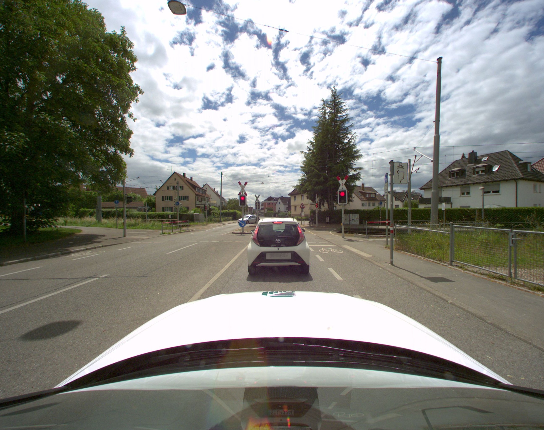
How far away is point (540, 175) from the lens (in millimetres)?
28823

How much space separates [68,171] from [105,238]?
505 centimetres

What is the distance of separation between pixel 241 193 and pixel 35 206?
13.8 m

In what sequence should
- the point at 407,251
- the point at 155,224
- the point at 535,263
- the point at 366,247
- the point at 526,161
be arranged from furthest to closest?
the point at 526,161 > the point at 155,224 > the point at 366,247 > the point at 407,251 > the point at 535,263

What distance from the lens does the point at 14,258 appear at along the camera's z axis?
7423 millimetres

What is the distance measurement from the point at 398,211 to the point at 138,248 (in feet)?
84.7

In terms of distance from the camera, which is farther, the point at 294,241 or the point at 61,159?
the point at 61,159

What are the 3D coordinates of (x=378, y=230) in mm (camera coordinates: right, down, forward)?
(11050, 1782, 21860)

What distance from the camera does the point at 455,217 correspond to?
874 inches

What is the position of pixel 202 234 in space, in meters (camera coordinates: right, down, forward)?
(-5.97, 1.68, 16.53)

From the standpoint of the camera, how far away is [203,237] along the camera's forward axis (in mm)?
14733

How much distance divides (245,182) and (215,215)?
2920cm

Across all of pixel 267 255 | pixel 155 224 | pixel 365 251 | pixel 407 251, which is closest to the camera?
pixel 267 255

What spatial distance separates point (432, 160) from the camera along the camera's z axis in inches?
445

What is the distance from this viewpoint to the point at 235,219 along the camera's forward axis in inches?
2194

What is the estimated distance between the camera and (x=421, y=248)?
7153 mm

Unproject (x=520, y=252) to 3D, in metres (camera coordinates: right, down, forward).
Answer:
(7.57, 1.17, 6.29)

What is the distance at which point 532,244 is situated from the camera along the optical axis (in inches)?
285

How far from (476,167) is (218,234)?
38.6 meters

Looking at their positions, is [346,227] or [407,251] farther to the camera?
[346,227]

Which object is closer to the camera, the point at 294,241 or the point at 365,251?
the point at 294,241

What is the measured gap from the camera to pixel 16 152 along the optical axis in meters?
7.76

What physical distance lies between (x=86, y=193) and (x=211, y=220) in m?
38.9
